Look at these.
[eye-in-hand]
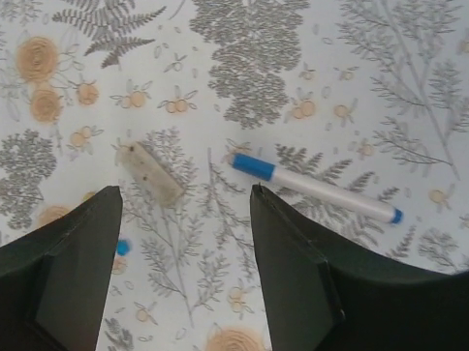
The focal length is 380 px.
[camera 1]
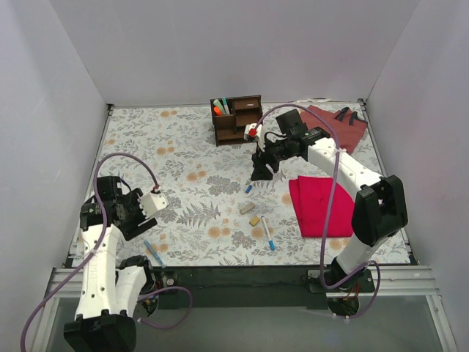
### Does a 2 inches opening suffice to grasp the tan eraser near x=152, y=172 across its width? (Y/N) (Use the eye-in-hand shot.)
Y

